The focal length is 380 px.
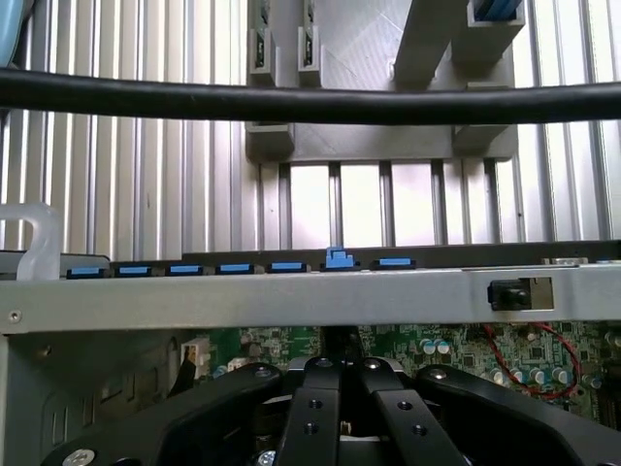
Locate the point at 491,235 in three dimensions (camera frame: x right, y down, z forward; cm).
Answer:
(13.7, -0.1, 28.6)

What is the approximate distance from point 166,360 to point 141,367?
0.033m

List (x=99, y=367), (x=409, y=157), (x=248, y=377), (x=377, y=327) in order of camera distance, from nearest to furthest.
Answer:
(x=248, y=377) → (x=99, y=367) → (x=377, y=327) → (x=409, y=157)

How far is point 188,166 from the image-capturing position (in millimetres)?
303

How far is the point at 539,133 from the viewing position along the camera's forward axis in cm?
29.2

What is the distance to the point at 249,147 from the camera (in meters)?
0.295

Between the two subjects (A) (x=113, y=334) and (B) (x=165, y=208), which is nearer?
(A) (x=113, y=334)

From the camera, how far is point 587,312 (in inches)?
4.53

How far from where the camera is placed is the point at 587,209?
28.4 centimetres

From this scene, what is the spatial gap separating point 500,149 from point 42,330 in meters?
0.301

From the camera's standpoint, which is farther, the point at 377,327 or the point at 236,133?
the point at 236,133

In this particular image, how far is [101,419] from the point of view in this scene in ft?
0.599

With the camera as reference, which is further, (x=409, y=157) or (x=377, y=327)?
(x=409, y=157)

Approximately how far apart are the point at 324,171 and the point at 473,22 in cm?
14.3

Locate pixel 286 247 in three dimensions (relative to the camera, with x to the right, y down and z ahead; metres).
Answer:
(-0.018, 0.007, 0.293)

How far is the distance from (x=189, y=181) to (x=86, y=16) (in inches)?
6.80

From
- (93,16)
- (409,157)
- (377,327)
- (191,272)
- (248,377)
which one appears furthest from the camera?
(93,16)

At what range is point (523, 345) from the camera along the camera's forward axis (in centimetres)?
25.8

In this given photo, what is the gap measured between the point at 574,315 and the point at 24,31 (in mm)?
433

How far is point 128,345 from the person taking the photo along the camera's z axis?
8.15 inches

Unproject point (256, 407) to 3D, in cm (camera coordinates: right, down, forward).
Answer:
(-1.4, 4.6, 10.4)

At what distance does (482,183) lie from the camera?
0.291m

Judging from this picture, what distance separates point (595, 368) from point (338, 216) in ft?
0.666
